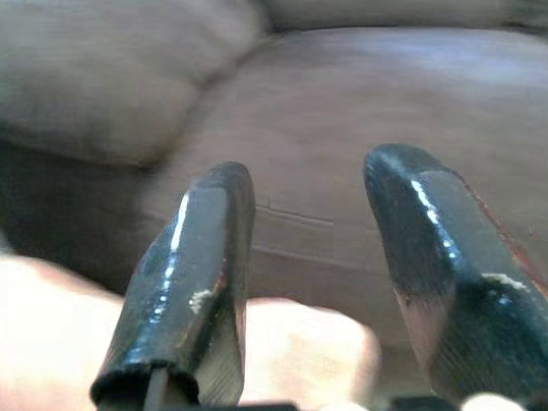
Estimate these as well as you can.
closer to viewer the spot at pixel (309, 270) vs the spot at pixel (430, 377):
the spot at pixel (430, 377)
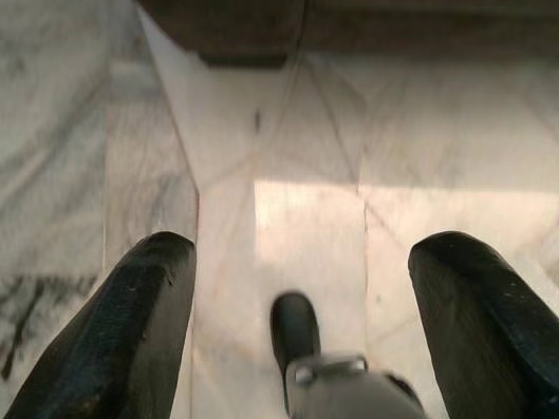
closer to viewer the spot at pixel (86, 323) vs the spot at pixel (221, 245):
the spot at pixel (86, 323)
